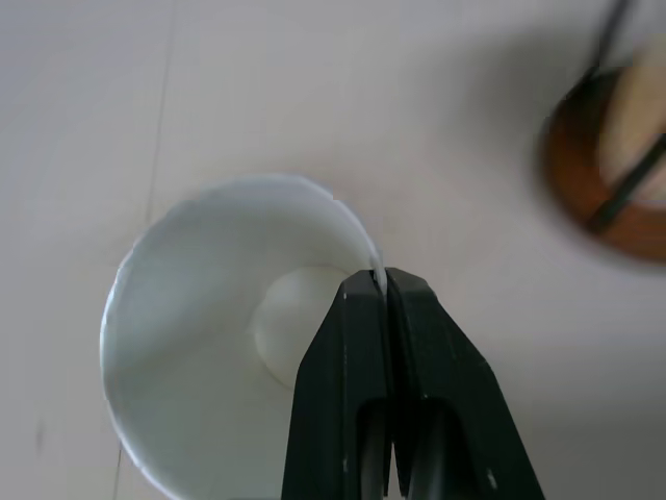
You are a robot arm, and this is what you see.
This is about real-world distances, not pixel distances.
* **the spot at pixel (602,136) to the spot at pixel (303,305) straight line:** 15.7 cm
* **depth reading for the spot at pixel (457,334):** 6.7 cm
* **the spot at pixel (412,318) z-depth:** 7.0 cm
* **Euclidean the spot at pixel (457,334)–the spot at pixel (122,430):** 8.3 cm
